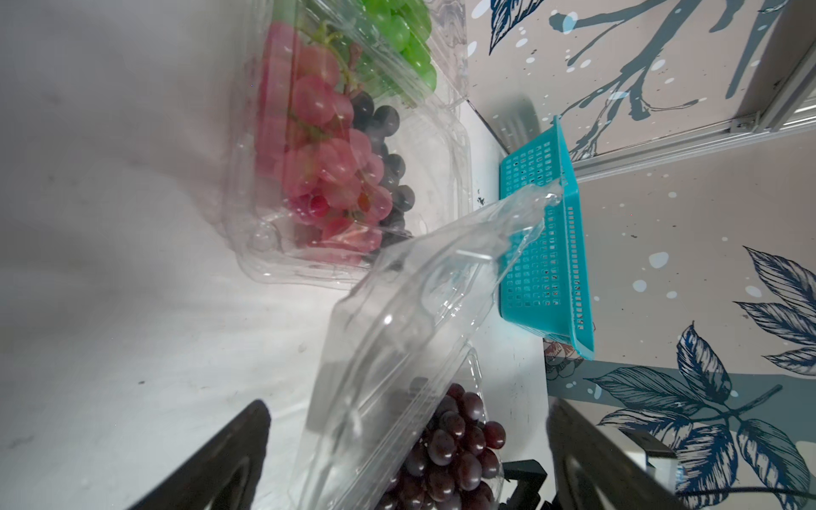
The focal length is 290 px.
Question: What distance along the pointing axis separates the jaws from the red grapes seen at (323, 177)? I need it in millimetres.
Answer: 64

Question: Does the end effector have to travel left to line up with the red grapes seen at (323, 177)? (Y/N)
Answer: Y

